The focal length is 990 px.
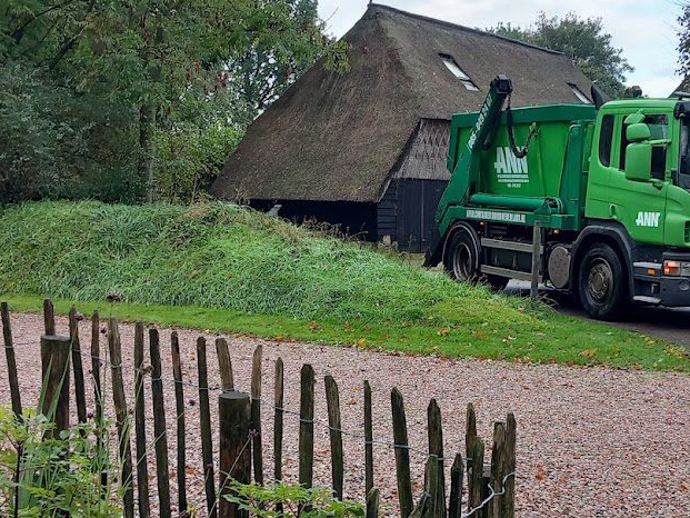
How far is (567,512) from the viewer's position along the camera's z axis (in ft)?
18.5

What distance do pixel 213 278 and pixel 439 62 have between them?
15.6m

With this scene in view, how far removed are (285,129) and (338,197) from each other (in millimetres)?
4469

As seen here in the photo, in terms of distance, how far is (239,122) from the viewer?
1752 inches

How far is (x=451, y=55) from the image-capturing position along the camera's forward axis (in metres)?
29.8

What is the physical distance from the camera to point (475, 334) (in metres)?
12.2

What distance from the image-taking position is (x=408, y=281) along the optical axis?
46.9ft

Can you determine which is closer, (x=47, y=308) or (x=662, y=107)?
(x=47, y=308)

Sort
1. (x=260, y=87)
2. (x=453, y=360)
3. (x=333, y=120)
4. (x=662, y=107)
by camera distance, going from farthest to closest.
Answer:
1. (x=260, y=87)
2. (x=333, y=120)
3. (x=662, y=107)
4. (x=453, y=360)

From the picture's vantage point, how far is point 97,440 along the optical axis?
3.75 meters

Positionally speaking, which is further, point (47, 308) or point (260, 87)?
point (260, 87)

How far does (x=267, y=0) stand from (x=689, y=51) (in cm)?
1432

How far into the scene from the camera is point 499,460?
2975 mm

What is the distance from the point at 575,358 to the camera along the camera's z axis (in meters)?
10.9

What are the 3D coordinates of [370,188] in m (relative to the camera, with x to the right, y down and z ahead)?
(0.67, -1.75, 24.94)

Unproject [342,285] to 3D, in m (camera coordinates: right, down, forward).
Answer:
(-0.02, 0.38, 14.16)

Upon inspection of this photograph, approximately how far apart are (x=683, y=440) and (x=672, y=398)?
1.60 meters

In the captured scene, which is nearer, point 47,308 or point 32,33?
point 47,308

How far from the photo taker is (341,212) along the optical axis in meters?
26.7

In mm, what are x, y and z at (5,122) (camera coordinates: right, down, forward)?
(-6172, -2468, 19118)

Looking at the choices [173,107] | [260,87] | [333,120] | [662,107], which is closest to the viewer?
[662,107]

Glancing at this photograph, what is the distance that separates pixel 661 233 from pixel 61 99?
14.5 metres

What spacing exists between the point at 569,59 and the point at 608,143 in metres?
23.3
